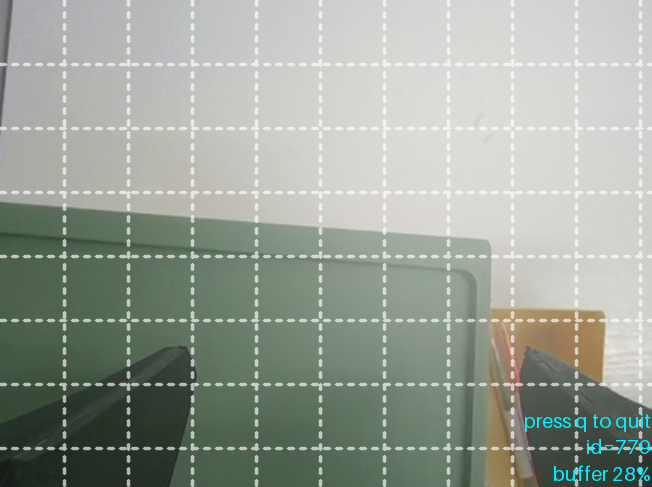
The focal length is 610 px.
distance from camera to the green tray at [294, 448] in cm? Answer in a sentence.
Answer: The distance from the camera to the green tray at [294, 448] is 21 centimetres.
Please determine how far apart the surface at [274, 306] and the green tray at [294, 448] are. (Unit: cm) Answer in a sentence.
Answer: The segment joining the surface at [274, 306] and the green tray at [294, 448] has a length of 5 centimetres.
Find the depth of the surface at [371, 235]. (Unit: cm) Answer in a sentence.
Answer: Measured from the camera, the surface at [371, 235] is 22 centimetres away.
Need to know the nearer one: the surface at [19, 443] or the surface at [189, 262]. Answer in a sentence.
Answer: Looking at the surface at [19, 443] and the surface at [189, 262], what sits nearer the lens is the surface at [19, 443].
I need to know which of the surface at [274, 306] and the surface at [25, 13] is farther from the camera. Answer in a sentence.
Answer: Comparing how far the surface at [274, 306] and the surface at [25, 13] are from the camera, the farther is the surface at [25, 13].
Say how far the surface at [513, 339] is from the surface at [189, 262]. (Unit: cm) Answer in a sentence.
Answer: Between the surface at [513, 339] and the surface at [189, 262], the distance is 29 centimetres.
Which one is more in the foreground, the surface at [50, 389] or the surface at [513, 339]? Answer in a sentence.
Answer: Measured from the camera, the closer of the surface at [50, 389] and the surface at [513, 339] is the surface at [50, 389].
